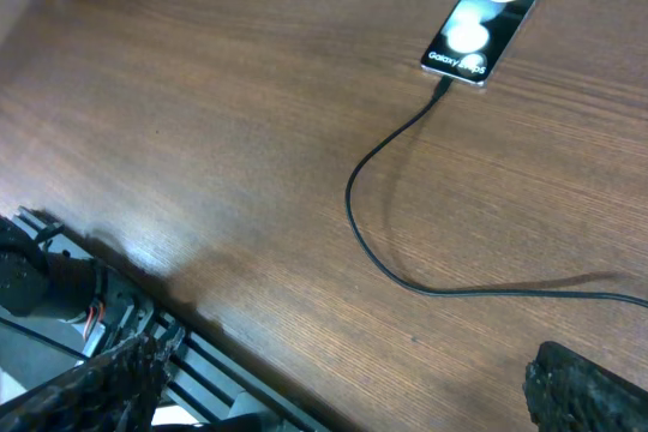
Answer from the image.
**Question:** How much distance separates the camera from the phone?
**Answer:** 15.1 inches

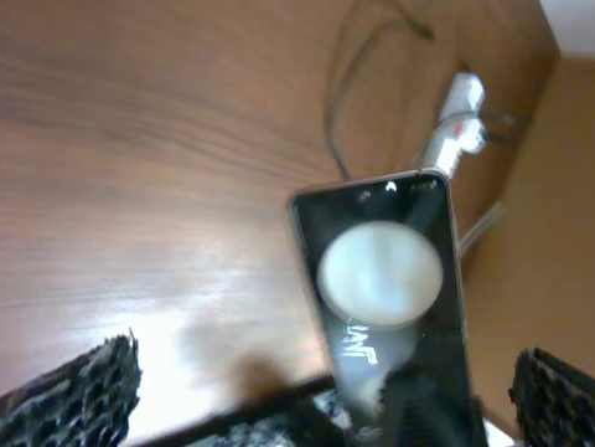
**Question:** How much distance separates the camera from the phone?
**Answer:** 8.6 inches

